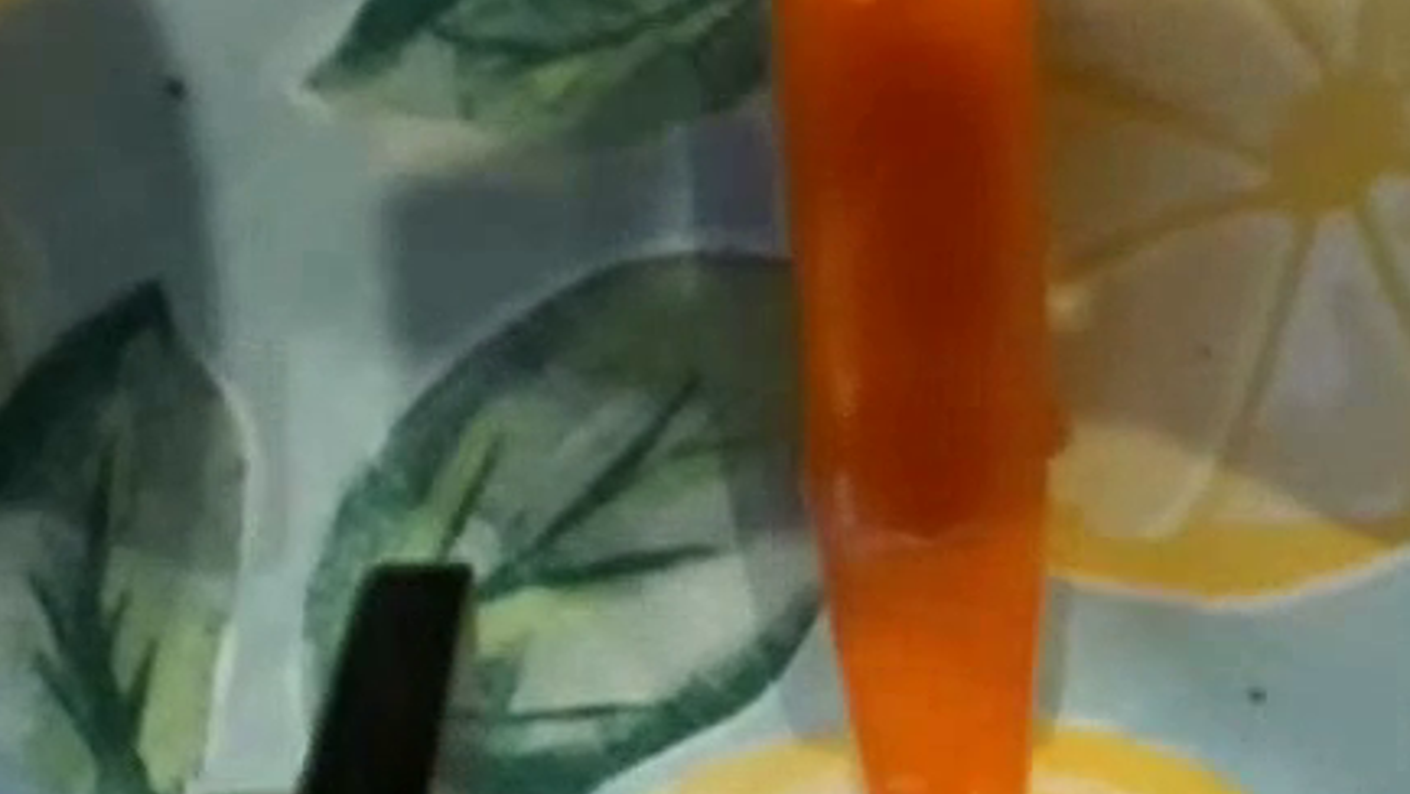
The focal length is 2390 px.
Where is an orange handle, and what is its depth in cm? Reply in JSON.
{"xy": [906, 14], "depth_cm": 15.9}
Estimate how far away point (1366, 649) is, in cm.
19.2
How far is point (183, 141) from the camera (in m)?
0.17
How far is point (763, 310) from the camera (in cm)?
17.7
